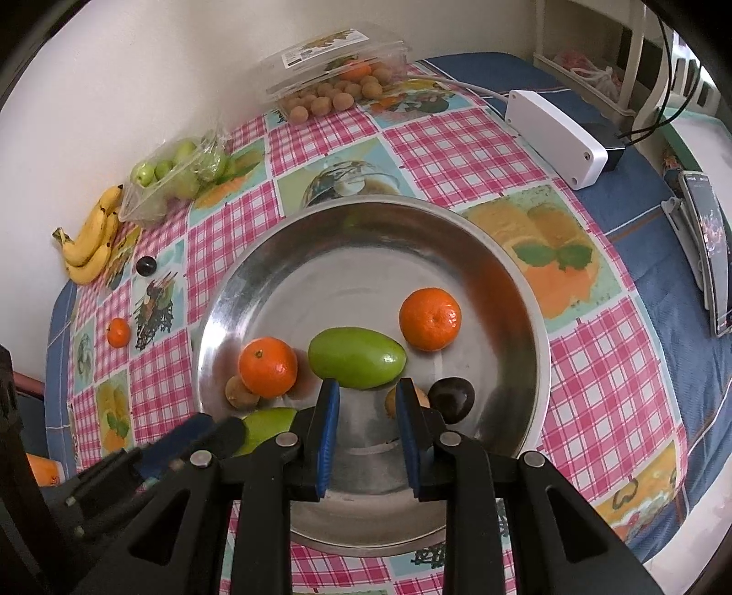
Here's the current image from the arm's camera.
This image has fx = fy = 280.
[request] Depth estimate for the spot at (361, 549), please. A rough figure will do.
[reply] 117 mm
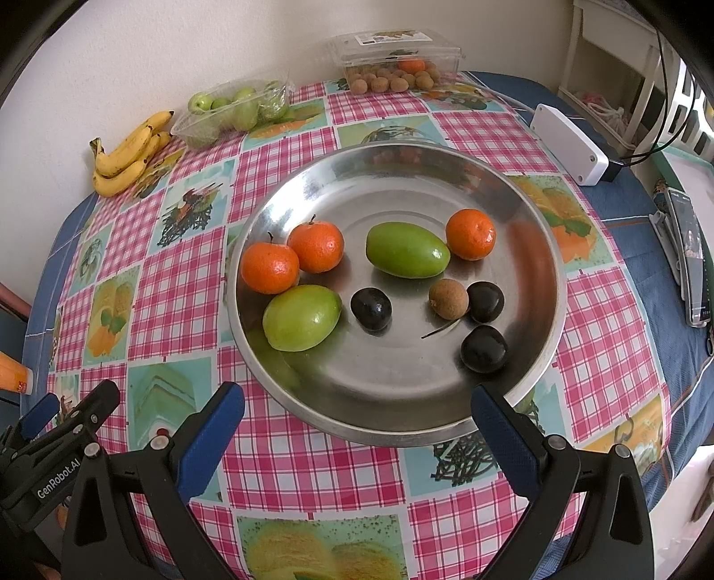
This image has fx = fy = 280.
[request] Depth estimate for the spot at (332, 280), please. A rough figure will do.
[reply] 202 mm
